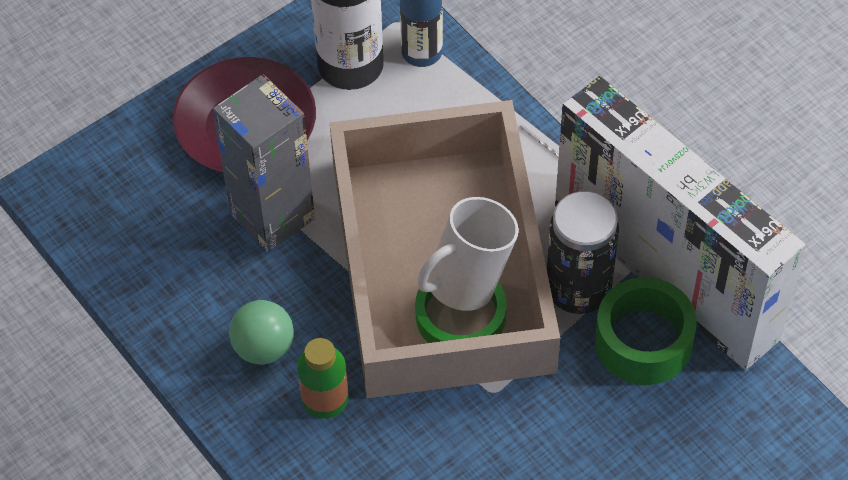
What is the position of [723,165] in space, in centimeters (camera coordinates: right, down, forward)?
(46.8, -11.6, 324.0)

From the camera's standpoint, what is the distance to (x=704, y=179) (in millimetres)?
2058

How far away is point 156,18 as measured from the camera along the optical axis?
3.409m

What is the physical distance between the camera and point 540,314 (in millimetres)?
2125

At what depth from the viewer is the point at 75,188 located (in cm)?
229.2

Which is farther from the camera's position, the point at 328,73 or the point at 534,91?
the point at 534,91

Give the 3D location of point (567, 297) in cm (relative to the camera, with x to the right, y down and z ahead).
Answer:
(15.0, 6.0, 216.9)

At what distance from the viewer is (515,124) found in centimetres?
223.8

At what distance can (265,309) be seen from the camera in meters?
2.132

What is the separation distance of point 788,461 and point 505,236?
0.367 m

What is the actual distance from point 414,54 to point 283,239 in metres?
0.276

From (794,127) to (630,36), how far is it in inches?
12.17

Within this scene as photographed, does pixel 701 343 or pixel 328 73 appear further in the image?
pixel 328 73

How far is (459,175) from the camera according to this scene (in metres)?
2.290

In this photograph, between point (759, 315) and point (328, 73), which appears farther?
point (328, 73)

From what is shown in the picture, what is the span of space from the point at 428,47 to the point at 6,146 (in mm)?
1146

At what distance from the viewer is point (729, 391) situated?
2147 mm
